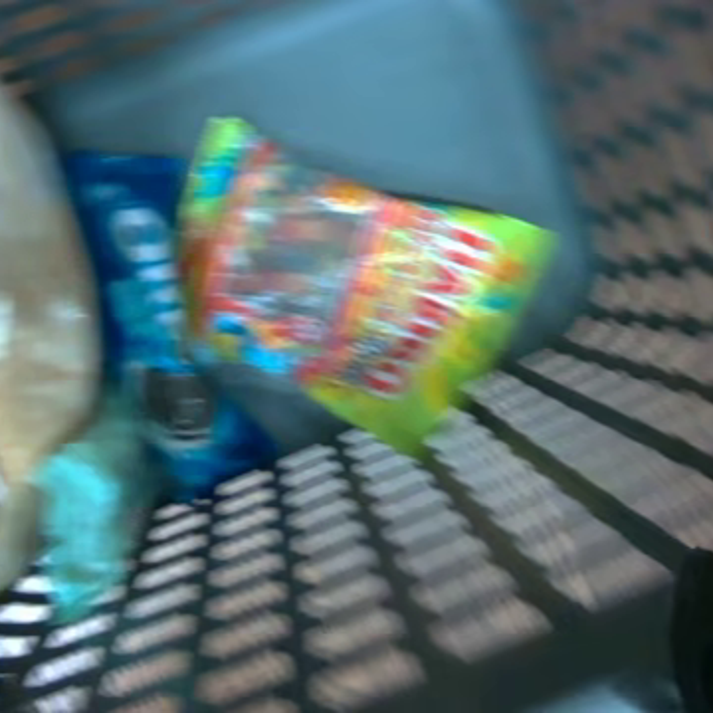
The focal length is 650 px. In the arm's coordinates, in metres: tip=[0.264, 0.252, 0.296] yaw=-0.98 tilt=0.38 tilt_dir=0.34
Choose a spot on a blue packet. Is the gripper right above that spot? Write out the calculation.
Blue packet: pixel (208, 444)
Spot straight below the gripper: (274, 378)
Error right in the image ≈ -0.035 m
Error up in the image ≈ -0.033 m
Image right, in the arm's axes = (cos(yaw), sin(yaw)) = (cos(-0.98), sin(-0.98)) = (0.557, -0.830)
Image up, in the arm's axes = (-sin(yaw), cos(yaw)) = (0.830, 0.557)
Move = error right · image right + error up · image up = -0.035 · (0.557, -0.830) + (-0.033) · (0.830, 0.557) = (-0.047, 0.011) m
Target = tip + move = (0.264, 0.252) + (-0.047, 0.011) = (0.217, 0.263) m
Distance to move = √((-0.047)² + 0.011²) = 0.048 m
Lined up (within 0.02 m)? 0.048 ≥ 0.02, so no
